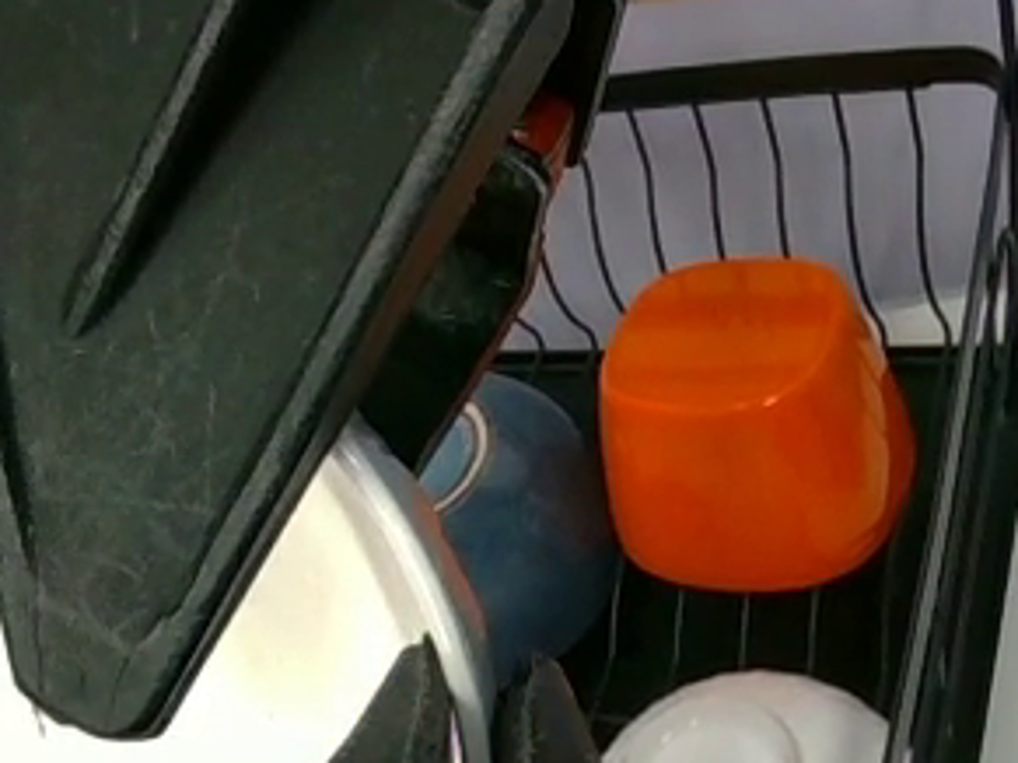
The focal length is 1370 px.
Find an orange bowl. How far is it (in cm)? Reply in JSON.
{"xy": [757, 453], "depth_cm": 45.4}
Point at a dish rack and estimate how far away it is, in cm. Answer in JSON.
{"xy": [718, 162], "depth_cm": 57.4}
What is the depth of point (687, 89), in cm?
49.7
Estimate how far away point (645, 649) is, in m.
0.519
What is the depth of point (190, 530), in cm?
12.0
